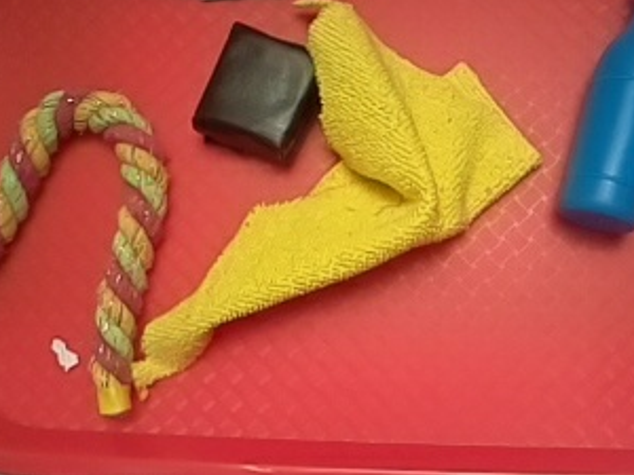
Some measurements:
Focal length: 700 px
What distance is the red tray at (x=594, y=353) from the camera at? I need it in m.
0.279 metres
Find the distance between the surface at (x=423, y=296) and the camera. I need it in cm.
29.1 centimetres
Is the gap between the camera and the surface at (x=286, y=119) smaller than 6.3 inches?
no
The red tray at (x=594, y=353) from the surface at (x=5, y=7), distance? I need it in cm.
31.0 centimetres
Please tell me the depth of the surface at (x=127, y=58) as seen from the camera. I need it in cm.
32.6 centimetres
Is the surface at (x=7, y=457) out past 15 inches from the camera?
no
